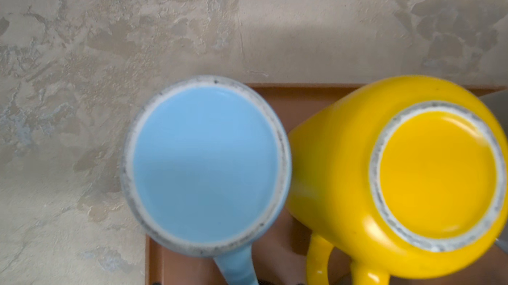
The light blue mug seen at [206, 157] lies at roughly 8.4 cm from the camera.
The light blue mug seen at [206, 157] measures 5.7 cm across.
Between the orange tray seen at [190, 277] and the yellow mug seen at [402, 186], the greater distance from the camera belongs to the orange tray.
